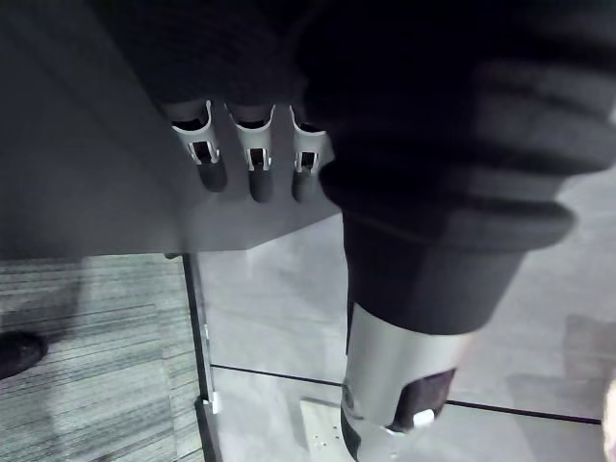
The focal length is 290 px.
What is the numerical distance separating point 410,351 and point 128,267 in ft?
2.501

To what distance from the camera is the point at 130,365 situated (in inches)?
25.34

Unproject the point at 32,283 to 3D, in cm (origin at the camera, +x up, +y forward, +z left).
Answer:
(-8.0, 54.6, 54.1)

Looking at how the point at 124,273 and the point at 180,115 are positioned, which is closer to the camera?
the point at 180,115

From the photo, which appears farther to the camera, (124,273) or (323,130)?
(124,273)

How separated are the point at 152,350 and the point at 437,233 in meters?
0.792

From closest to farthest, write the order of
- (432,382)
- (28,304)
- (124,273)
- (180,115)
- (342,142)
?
1. (342,142)
2. (432,382)
3. (180,115)
4. (28,304)
5. (124,273)

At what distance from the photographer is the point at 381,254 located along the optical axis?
6.3cm

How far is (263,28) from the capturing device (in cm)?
6.9

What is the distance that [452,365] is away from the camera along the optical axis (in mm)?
79

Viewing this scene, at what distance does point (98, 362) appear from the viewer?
600 mm

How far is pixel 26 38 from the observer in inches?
3.07

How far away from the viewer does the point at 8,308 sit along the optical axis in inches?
20.24

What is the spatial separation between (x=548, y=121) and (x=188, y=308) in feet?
2.717

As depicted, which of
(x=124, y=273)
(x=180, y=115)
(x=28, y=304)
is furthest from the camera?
(x=124, y=273)

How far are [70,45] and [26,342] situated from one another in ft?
2.182

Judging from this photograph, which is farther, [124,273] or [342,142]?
[124,273]

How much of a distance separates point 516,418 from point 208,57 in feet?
1.331

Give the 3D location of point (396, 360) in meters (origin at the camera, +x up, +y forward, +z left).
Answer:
(-0.030, 0.074, -0.020)

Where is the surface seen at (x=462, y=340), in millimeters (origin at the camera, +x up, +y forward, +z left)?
(-25, 73, -36)

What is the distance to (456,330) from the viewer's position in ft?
0.224

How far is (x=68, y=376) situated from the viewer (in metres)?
0.560
